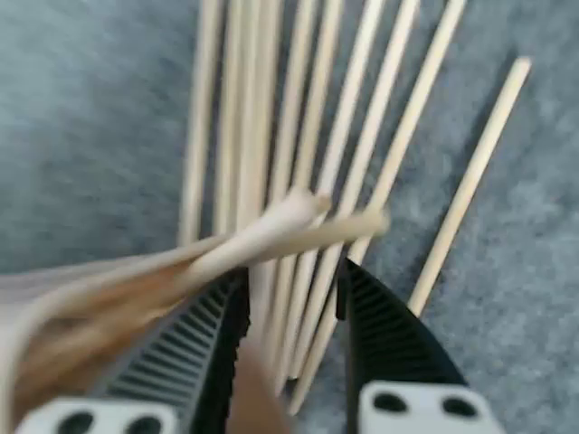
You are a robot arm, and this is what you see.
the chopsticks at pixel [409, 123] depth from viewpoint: 12.4 centimeters.
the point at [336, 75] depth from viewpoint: 12.2 centimeters.
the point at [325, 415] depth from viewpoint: 16.7 centimeters.
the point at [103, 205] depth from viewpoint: 14.1 centimeters.
